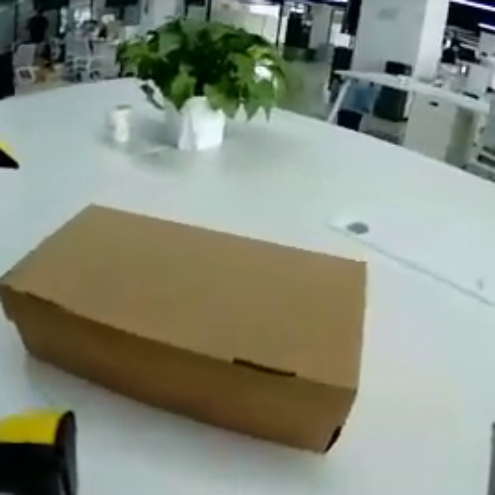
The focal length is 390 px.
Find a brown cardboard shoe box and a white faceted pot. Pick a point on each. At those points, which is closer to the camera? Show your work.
Brown cardboard shoe box: pixel (227, 330), depth ≈ 25.7 cm
White faceted pot: pixel (195, 126), depth ≈ 82.1 cm
Comparison: 25.7 < 82.1
Answer: brown cardboard shoe box
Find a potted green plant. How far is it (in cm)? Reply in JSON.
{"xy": [212, 71], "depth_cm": 73.9}
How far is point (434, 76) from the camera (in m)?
5.146
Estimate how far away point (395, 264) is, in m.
0.532
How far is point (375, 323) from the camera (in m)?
0.417
